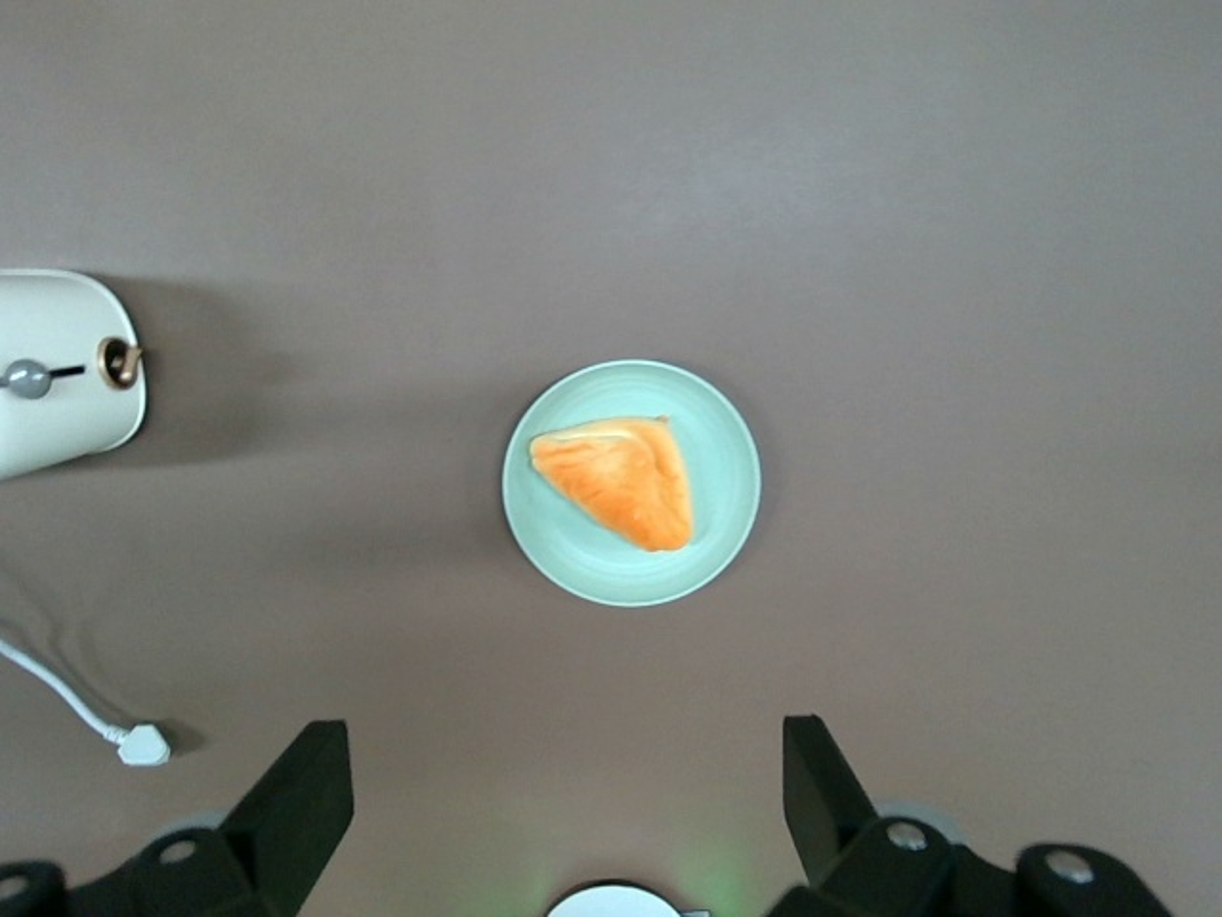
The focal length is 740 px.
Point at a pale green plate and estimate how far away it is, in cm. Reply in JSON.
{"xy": [726, 501], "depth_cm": 58.9}
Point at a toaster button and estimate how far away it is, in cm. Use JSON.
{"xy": [27, 379], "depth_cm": 42.9}
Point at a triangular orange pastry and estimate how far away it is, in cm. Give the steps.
Position in the image: (615, 482)
Opposite edges: (566, 497), (689, 477)
Span in pixels = sqrt((689 - 566)^2 + (497 - 477)^2) = 125 px
Real span ≈ 9.6 cm
Depth = focal length * real span / span in pixels = 740 * 9.6 / 125 = 56.8 cm
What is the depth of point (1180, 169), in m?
0.542
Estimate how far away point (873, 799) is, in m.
0.667
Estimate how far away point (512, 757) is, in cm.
65.3
